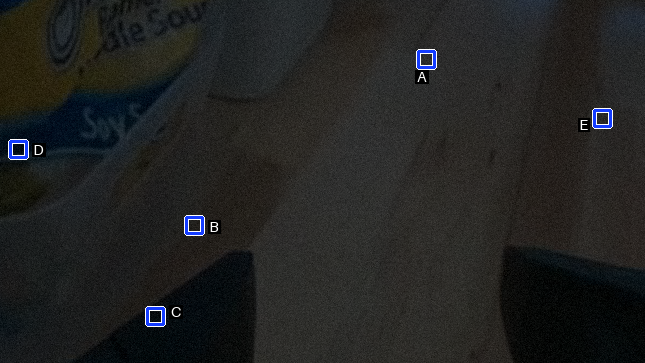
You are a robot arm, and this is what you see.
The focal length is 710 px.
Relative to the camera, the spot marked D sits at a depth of 17.6 cm.
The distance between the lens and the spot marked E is 42.9 cm.
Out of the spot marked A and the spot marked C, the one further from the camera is the spot marked A.
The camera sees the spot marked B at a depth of 28.7 cm.
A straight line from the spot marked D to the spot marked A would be 31.3 cm long.
